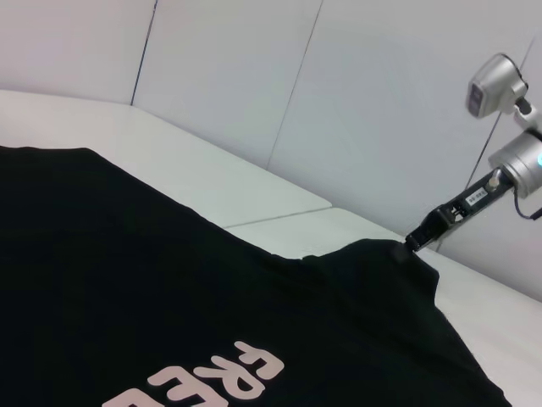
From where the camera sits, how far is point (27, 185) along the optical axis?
59.5cm

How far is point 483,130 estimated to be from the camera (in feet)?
2.835

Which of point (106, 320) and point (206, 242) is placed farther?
point (206, 242)

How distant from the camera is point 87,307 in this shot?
1.355 feet

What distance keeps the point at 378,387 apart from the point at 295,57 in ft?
2.423

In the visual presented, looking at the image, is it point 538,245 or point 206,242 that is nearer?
point 206,242

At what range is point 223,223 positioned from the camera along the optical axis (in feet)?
2.266

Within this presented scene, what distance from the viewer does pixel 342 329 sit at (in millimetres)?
500

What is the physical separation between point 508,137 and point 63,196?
68.2cm

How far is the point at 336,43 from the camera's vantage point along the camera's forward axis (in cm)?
97.6

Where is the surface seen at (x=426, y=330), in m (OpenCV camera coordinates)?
(0.169, 0.130, 0.545)

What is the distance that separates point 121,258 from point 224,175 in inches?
16.54

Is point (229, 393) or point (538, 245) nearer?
point (229, 393)

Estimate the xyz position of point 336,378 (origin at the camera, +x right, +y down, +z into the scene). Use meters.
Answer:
(0.058, 0.140, 0.423)

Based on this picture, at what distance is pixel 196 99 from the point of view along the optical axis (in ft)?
3.702

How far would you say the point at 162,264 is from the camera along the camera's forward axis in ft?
1.703

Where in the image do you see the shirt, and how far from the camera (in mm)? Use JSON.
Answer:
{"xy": [128, 271], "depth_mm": 485}
